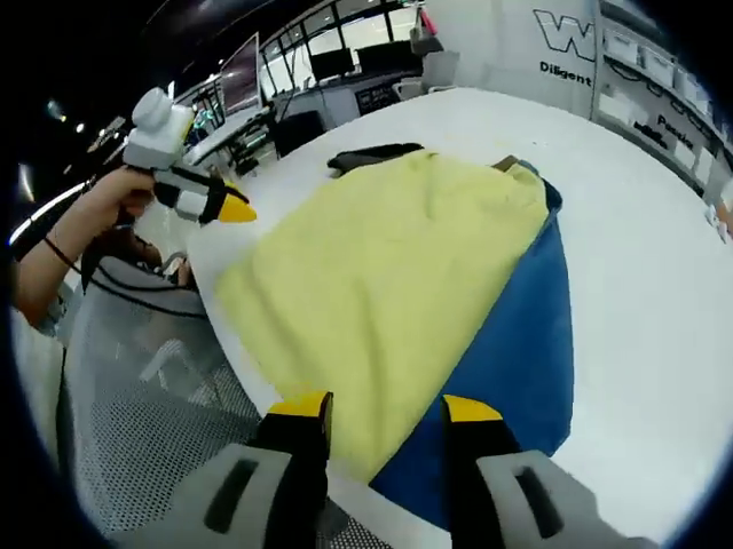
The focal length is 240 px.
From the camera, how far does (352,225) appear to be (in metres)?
0.27

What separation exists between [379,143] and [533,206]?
0.33m

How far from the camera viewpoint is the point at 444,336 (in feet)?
0.58

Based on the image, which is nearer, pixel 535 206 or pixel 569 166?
pixel 535 206

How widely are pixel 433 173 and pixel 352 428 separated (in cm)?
29.9

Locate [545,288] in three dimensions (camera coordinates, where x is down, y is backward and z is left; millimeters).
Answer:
(2, -156, -128)

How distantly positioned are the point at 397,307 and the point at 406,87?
238.3 centimetres

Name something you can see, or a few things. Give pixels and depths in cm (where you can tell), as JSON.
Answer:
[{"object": "grey mesh chair", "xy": [149, 402]}, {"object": "yellow garment", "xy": [378, 263], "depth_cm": 23.1}, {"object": "blue template", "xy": [517, 343], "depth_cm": 14.3}]

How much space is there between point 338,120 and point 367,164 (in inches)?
82.58

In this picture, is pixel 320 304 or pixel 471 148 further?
pixel 471 148

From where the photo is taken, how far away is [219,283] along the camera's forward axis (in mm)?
273

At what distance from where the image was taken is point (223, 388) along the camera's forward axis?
18.2 centimetres

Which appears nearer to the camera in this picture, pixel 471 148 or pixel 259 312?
pixel 259 312

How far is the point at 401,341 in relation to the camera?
182mm

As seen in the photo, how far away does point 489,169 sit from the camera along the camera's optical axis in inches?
10.25

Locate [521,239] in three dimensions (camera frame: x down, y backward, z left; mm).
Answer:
(-44, -196, -132)

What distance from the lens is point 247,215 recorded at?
0.23 meters

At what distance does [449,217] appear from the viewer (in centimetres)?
25.0
